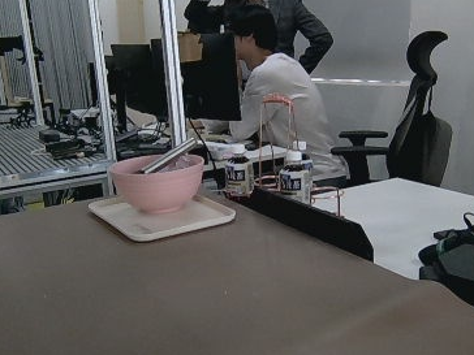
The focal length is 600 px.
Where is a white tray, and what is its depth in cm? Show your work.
Position in the image: (201, 213)
Edge pixels: (105, 220), (234, 216)
Apparent size = √((234 - 105)² + (220 - 216)²) = 129 px
Actual size ≈ 25.6 cm
Depth = focal length · actual size / apparent size = 600 · 25.6 / 129 = 119.1 cm
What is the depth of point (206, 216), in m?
1.196
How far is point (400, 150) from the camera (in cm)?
258.8
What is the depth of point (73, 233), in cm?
116.3
